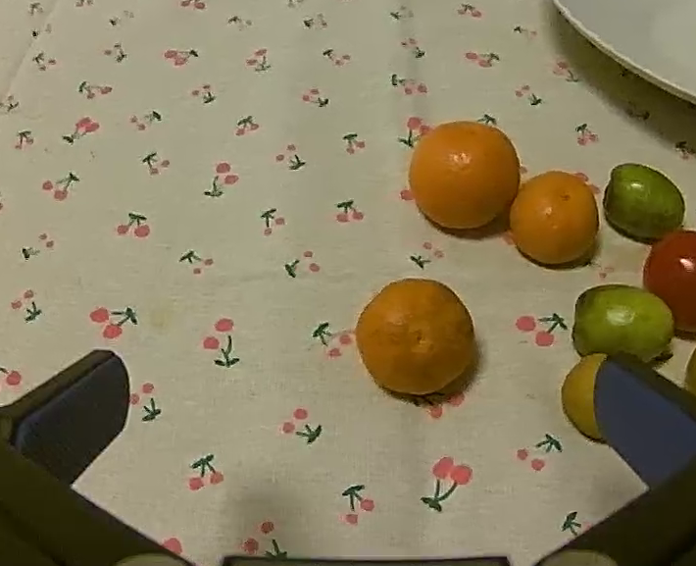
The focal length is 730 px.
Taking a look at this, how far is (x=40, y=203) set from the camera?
0.941 ft

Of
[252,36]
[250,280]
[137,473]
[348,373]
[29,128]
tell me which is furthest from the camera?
[252,36]

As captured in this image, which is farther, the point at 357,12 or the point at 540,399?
the point at 357,12

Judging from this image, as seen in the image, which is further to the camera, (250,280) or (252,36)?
(252,36)

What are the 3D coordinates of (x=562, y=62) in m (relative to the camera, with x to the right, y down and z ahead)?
(0.109, -0.110, 0.349)

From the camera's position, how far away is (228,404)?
0.771 feet

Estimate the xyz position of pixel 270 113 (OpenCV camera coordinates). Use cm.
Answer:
(-3.5, -7.5, 31.9)

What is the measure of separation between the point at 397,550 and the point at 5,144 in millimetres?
244

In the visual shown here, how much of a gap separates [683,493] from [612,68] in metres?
0.316

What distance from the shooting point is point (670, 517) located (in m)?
0.069

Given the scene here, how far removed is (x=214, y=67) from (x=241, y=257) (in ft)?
0.398

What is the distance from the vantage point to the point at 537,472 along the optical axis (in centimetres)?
22.1

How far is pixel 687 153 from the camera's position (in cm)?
30.7

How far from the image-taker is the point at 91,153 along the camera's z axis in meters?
0.306

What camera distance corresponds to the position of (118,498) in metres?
0.215

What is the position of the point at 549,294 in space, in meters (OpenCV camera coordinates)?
(0.074, 0.005, 0.262)

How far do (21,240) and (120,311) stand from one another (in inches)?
2.33

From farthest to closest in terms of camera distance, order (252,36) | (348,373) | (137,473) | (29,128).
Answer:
1. (252,36)
2. (29,128)
3. (348,373)
4. (137,473)

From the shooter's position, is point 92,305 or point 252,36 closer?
point 92,305

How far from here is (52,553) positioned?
6.6 centimetres

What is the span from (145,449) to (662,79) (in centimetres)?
24.5

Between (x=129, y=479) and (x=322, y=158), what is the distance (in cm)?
15.4

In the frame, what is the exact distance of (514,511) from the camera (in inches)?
8.39
